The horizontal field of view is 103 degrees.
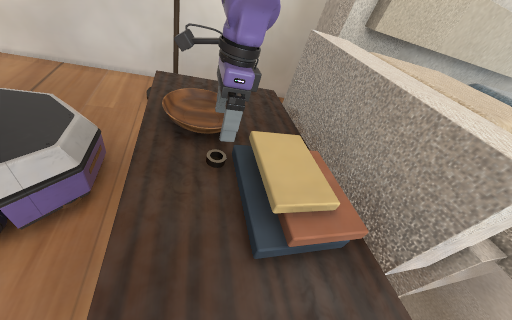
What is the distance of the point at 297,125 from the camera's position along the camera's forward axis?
871 millimetres

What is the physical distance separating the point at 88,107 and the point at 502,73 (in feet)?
7.688

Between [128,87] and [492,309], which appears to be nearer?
[492,309]

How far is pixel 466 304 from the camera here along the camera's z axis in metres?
0.865

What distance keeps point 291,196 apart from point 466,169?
0.299 meters

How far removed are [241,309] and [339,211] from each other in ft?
0.822

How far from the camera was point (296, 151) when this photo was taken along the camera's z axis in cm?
48.8

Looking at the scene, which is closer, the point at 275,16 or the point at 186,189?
the point at 275,16

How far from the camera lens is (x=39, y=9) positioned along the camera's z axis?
120.0 centimetres

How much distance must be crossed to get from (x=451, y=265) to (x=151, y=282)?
658 mm

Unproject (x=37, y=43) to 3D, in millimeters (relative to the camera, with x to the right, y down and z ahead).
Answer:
(-1381, -736, 1303)

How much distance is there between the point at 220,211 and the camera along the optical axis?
0.419m

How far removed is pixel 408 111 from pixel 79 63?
1918 millimetres

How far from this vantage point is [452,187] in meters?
0.368

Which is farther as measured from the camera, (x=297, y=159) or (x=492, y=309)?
(x=492, y=309)

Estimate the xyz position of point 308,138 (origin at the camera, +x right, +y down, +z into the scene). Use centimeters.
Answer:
(20.2, -8.3, 79.1)

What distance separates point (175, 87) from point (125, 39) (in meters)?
1.041

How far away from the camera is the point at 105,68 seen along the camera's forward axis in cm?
148.0

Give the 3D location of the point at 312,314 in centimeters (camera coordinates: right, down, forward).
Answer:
(9.0, 24.6, 32.9)

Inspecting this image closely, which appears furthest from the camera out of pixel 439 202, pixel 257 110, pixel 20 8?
pixel 20 8

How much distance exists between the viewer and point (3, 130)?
60.5cm

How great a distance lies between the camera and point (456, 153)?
364 millimetres

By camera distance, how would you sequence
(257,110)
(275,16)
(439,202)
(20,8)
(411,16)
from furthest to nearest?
(20,8) > (411,16) > (257,110) > (439,202) > (275,16)
